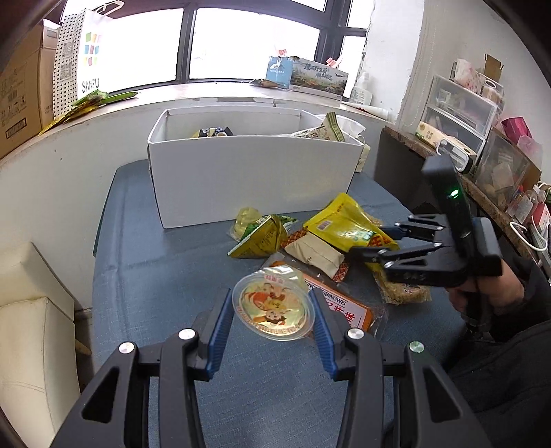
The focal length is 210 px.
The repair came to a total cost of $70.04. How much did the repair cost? The repair cost $70.04.
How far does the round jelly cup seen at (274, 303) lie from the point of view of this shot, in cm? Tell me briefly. Its depth is about 10.8 centimetres.
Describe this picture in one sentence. Several packaged items lie on a blue table in front of a white box, with black gripper jaws in the foreground and another hand-held gripper on the right.
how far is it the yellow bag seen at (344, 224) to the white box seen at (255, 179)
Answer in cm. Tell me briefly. About 13.3 centimetres.
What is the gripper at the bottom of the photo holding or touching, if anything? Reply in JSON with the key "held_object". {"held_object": "clear round cup"}
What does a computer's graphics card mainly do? A graphics card mainly produces the images that are shown on the screen.
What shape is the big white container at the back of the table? Rectangular box
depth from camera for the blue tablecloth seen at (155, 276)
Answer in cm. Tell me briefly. About 20.6 centimetres.
